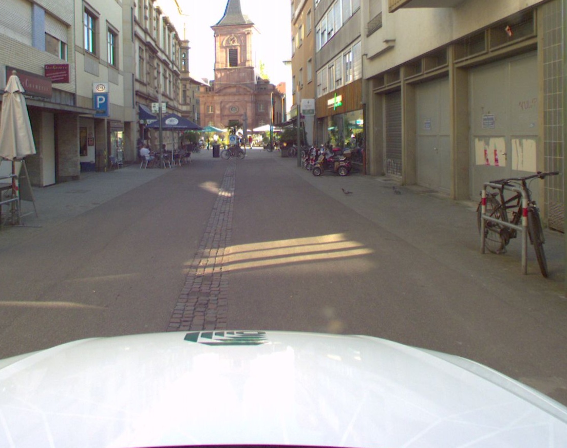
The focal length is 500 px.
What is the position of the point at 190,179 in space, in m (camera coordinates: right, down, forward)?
(-3.76, -1.75, 19.45)

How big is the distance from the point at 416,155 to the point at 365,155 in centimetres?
417

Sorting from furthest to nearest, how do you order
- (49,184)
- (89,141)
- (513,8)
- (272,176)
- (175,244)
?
(89,141) → (272,176) → (49,184) → (513,8) → (175,244)

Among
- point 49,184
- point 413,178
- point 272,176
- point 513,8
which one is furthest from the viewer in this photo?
point 272,176

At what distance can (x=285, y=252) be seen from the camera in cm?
709

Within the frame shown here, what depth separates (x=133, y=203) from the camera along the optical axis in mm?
12041

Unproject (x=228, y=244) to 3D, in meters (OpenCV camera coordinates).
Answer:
(-0.88, 0.30, 7.71)

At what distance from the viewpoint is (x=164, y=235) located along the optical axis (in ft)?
26.9

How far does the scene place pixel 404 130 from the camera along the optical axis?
15.7m

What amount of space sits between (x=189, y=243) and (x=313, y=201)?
5426mm

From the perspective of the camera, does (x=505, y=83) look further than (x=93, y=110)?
No

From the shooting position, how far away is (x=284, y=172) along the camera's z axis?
72.2 feet

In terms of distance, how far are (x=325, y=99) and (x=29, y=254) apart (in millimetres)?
22878

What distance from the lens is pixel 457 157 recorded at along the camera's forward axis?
12.3m

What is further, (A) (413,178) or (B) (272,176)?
(B) (272,176)

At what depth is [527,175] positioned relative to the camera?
6.09m

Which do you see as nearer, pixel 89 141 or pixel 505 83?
pixel 505 83

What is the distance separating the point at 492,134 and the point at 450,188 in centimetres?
184

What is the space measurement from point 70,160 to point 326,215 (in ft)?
40.4

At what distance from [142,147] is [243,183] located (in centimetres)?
1464

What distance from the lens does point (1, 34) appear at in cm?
1175

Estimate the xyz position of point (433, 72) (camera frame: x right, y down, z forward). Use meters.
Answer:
(3.88, -3.96, 13.27)

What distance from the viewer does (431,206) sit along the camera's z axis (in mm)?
11396
